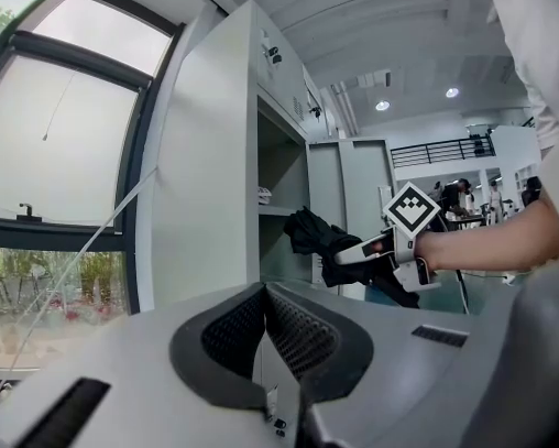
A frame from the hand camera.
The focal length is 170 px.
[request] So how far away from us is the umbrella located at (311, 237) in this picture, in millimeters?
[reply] 333 mm
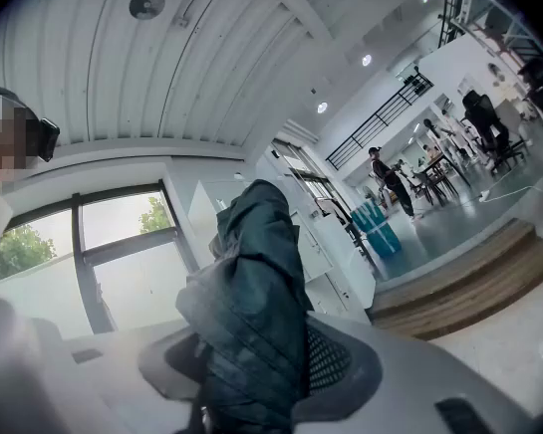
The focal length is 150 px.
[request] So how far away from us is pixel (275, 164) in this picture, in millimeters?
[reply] 2940 mm
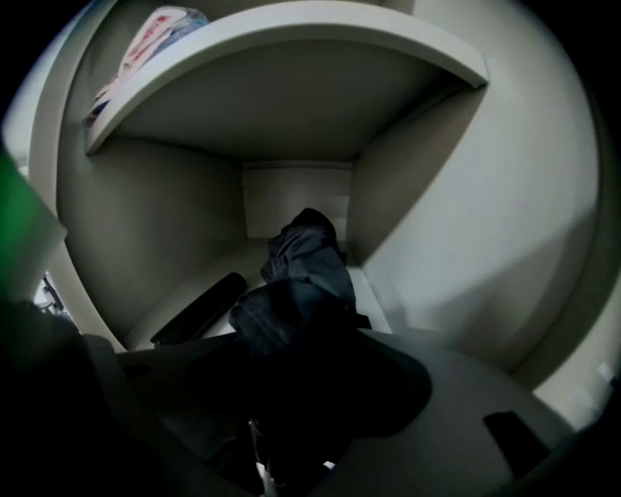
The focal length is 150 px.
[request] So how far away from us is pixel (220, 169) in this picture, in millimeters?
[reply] 247 mm
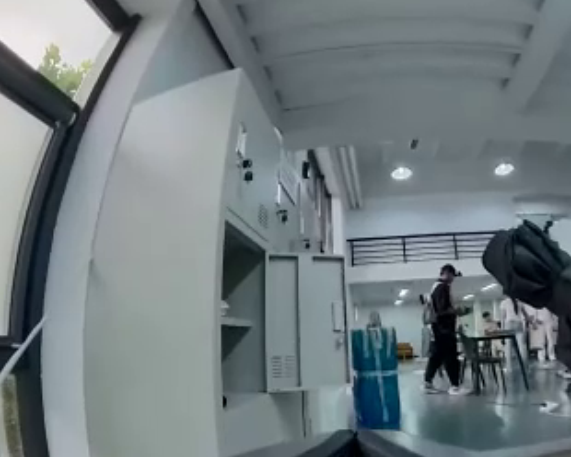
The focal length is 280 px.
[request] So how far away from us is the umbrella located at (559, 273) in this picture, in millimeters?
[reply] 182 mm
